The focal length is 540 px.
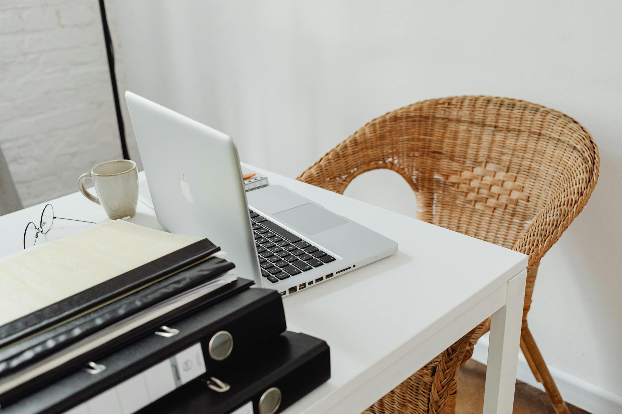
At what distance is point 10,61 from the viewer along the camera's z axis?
2.18 meters

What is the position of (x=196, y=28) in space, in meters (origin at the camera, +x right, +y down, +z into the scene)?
(-0.45, -0.70, 2.12)

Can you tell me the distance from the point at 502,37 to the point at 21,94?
190 centimetres

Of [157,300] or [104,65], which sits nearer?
[157,300]

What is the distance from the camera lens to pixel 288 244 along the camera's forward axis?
80cm

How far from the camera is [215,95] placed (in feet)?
7.12

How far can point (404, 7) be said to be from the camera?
144 centimetres

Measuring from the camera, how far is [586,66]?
1.16 m

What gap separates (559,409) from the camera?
1293mm

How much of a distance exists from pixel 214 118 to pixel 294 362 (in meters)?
1.82

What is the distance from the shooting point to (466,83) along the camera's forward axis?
4.50 ft

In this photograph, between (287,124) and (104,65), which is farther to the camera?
(104,65)

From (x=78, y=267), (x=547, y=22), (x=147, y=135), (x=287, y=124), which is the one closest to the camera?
(x=78, y=267)

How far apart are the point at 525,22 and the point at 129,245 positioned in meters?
1.01

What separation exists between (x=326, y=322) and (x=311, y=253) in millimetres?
141

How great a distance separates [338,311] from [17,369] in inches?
13.9

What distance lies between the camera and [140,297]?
529 millimetres

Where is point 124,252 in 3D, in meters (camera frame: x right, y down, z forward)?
(-0.22, 0.05, 0.63)

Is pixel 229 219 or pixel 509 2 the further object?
pixel 509 2

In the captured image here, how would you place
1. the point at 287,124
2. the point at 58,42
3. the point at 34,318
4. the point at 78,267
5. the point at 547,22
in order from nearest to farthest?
the point at 34,318 < the point at 78,267 < the point at 547,22 < the point at 287,124 < the point at 58,42

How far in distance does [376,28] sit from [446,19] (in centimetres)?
23

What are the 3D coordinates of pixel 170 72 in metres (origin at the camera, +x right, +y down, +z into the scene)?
(-0.60, -0.58, 2.34)

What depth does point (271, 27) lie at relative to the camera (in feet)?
6.01
